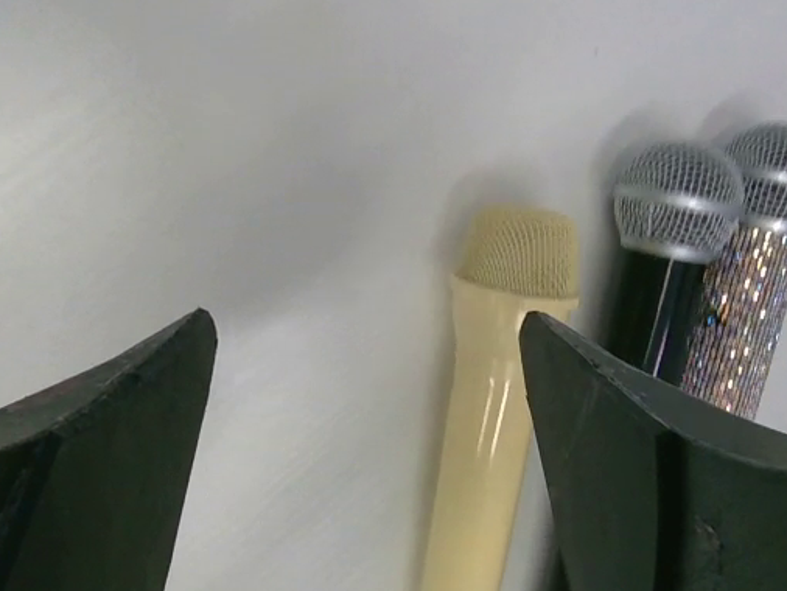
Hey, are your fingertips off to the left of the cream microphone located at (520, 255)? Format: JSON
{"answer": true}
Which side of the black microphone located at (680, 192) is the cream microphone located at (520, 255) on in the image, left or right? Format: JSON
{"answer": "left"}
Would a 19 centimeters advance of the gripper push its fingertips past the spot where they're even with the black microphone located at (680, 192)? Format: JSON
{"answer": true}
